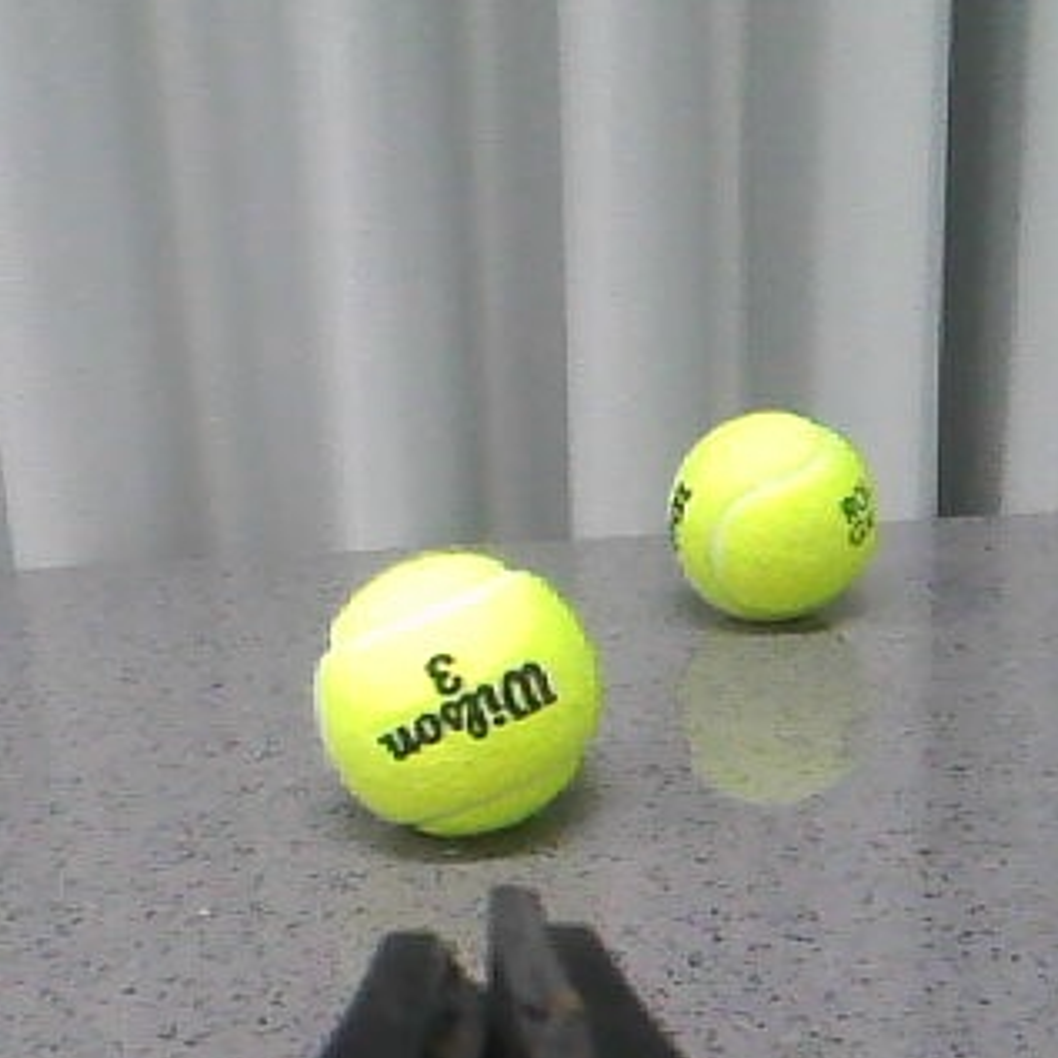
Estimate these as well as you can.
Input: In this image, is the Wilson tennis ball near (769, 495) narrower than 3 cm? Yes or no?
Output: No
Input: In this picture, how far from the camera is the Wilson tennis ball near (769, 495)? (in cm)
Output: 51.0 cm
